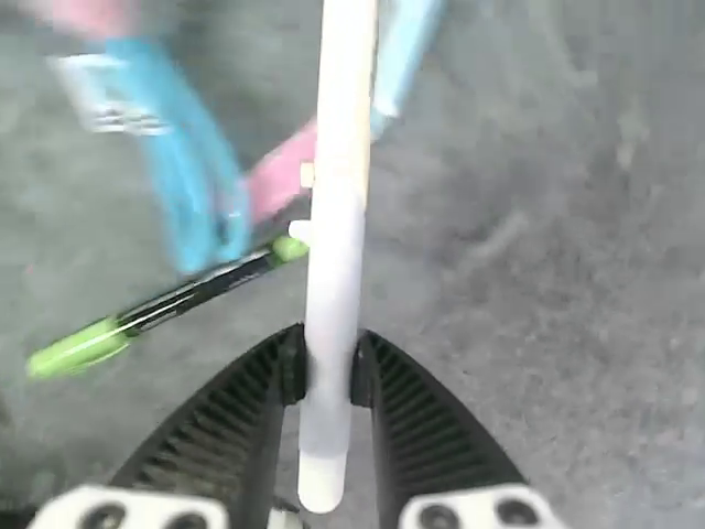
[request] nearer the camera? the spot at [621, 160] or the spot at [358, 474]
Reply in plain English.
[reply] The spot at [621, 160] is closest.
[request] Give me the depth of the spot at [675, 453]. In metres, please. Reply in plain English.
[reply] The camera is 0.239 metres from the spot at [675, 453].
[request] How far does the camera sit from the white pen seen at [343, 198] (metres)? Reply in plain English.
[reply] Roughly 0.121 metres.
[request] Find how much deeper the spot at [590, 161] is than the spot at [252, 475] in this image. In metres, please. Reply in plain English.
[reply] Around 0.114 metres, I think.
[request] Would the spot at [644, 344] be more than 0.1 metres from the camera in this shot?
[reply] yes
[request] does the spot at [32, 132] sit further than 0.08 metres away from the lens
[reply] yes
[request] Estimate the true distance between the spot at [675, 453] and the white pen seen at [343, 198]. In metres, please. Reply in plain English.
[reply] Just about 0.222 metres.
